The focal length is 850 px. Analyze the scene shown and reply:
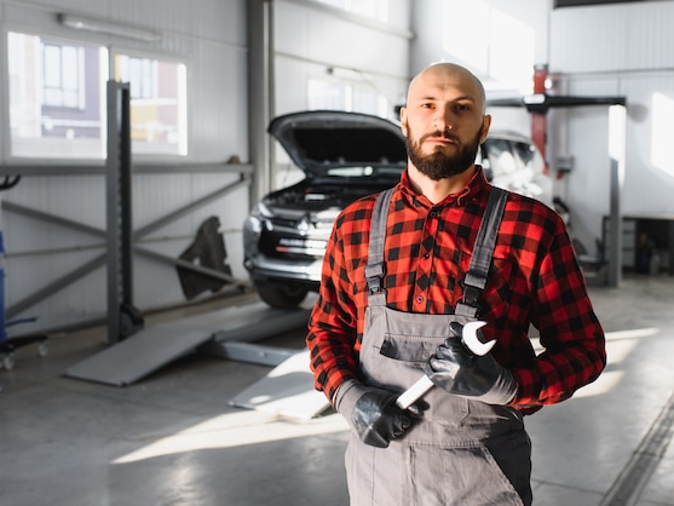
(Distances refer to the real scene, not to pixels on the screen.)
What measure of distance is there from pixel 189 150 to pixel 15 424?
514 centimetres

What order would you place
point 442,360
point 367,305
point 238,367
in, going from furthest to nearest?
point 238,367, point 367,305, point 442,360

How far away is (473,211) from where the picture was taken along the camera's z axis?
5.95ft

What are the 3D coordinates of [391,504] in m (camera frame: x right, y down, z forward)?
(0.11, 0.53, 1.78)

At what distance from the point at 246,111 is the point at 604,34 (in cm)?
618

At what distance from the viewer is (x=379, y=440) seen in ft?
5.51

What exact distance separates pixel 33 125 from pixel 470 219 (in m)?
6.91

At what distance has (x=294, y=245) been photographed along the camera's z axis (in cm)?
714

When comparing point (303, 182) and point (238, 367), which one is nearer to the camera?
point (238, 367)

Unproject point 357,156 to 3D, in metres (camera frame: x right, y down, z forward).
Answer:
(0.19, -0.88, 7.71)

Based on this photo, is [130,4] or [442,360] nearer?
[442,360]

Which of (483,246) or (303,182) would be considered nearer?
(483,246)

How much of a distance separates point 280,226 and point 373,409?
562 cm

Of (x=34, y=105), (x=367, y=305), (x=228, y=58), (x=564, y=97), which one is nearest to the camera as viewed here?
(x=367, y=305)

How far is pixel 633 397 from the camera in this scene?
5.79 meters

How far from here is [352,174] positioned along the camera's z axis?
772 centimetres

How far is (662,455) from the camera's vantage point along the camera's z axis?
4.59 m

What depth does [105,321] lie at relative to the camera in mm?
8559

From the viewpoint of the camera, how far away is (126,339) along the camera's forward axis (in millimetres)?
6902

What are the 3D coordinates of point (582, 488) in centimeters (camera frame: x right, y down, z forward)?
(120, 115, 412)

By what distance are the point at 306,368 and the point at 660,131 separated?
9.08 m

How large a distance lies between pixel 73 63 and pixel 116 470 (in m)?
5.12

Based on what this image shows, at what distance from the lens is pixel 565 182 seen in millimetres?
13651
